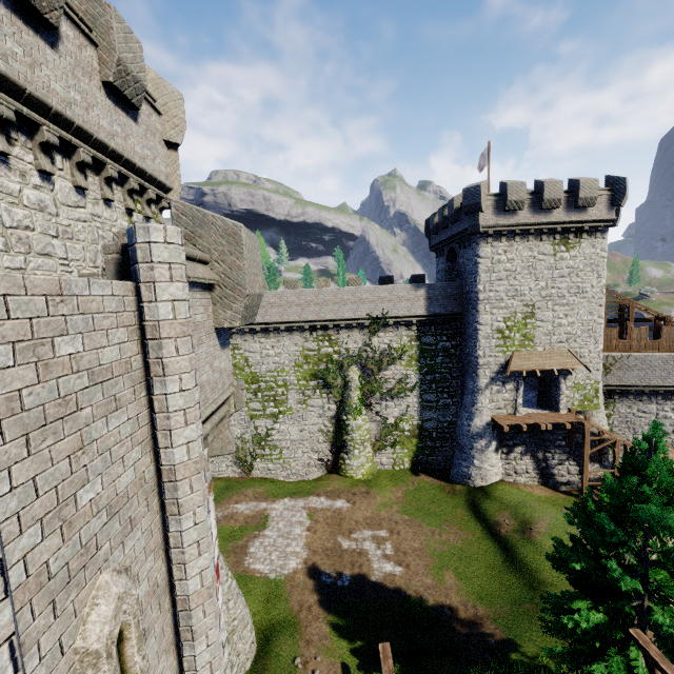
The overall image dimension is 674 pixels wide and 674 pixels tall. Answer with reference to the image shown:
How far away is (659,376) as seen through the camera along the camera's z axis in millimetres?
27141

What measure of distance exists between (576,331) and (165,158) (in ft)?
93.6

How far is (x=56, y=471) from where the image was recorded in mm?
3021

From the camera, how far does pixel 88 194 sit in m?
8.49

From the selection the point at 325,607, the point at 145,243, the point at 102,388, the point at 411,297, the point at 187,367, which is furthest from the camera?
the point at 411,297

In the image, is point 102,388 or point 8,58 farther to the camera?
point 8,58

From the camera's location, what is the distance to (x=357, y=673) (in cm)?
1413

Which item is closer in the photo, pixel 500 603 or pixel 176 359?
pixel 176 359

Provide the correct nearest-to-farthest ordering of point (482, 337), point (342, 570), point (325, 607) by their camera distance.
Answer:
point (325, 607) < point (342, 570) < point (482, 337)

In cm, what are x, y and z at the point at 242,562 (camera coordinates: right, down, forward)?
(-551, 1320, 1969)

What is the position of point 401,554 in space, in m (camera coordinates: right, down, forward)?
(3.98, 13.36, 20.70)

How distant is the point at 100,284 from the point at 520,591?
75.8 feet

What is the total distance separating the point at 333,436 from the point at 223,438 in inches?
930

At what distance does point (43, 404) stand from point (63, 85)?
824 centimetres

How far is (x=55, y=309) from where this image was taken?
3.10 m

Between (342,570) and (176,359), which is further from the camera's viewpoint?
(342,570)

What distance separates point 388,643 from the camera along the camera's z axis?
320 inches

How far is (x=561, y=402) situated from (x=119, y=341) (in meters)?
30.2

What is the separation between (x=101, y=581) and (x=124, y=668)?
1131 millimetres

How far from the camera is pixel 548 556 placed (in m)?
11.9

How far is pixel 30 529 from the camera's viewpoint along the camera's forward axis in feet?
8.99

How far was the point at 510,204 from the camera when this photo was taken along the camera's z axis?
77.6ft

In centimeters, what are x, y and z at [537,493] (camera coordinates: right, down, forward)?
(1529, 1192, 2569)
